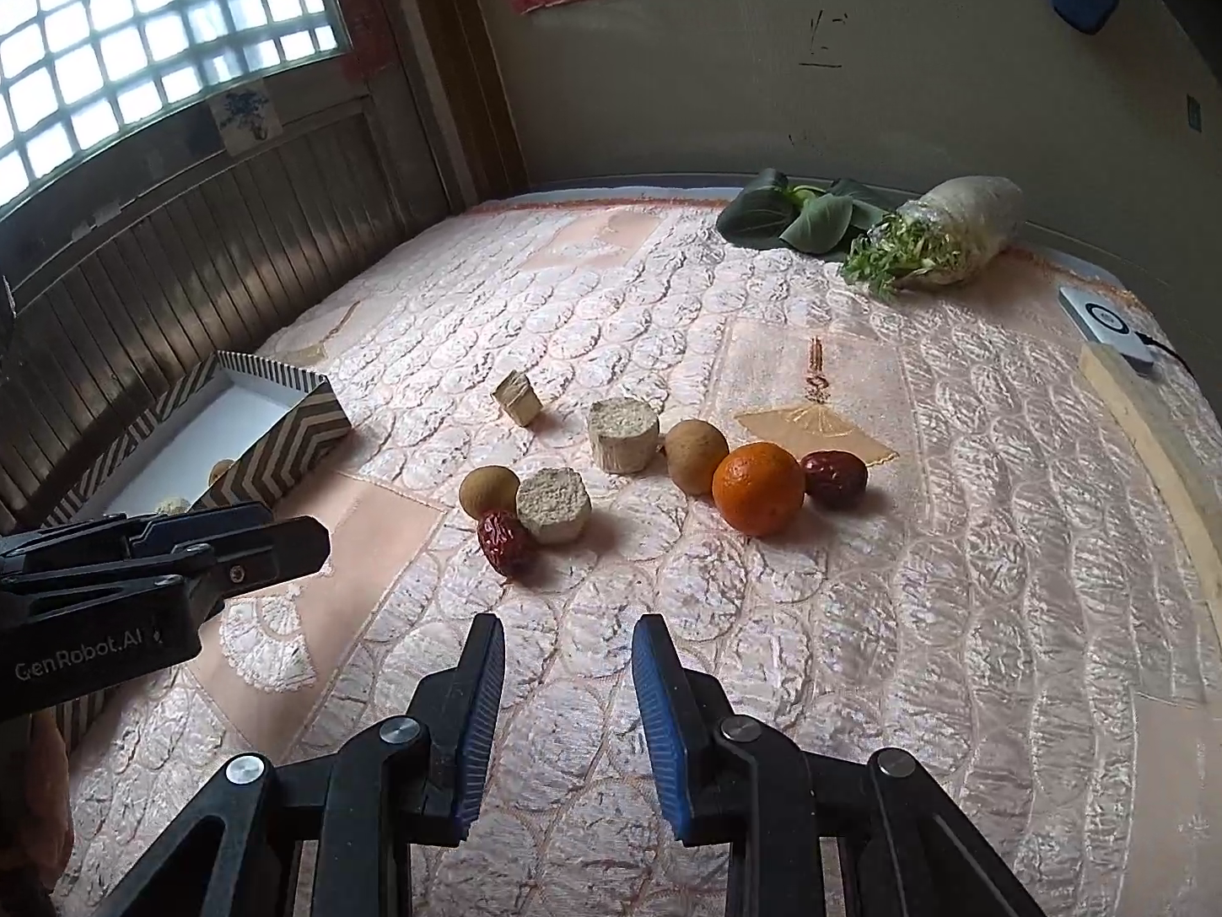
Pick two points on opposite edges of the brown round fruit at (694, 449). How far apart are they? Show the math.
Actual size ≈ 2.7 cm
Endpoints: (677, 486), (707, 422)
Size in pixels = √((707 - 677)² + (486 - 422)²) = 71 px
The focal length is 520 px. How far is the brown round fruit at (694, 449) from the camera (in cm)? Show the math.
Distance from the camera = focal length × actual size / size in pixels = 520 × 2.7 / 71 = 19.8 cm
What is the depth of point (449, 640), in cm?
17.9
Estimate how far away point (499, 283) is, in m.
0.398
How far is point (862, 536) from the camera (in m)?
0.169
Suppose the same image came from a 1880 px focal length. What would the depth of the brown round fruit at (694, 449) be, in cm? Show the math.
Distance from the camera = focal length × actual size / size in pixels = 1880 × 2.7 / 71 = 71.5 cm
